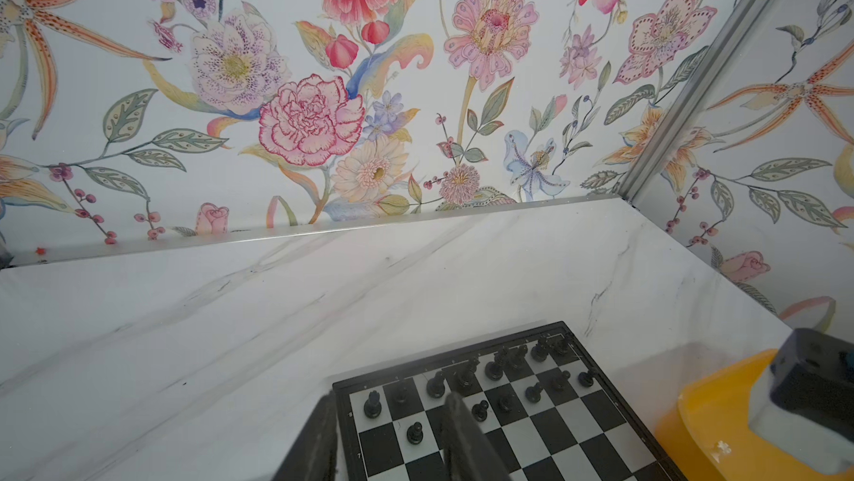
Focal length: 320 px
1. How far should the hand move laterally to line up with the board near [591, 470]?
Right: 0.197 m
2. Tell me the distance from the viewpoint to the black pawn near [371, 406].
0.318 m
3. By how much should the gripper move forward to bring its tips level with the board near [591, 470]?
0.118 m
4. Does the end effector need a leftward or rightward shift to align with the black pawn near [371, 406]?
Left
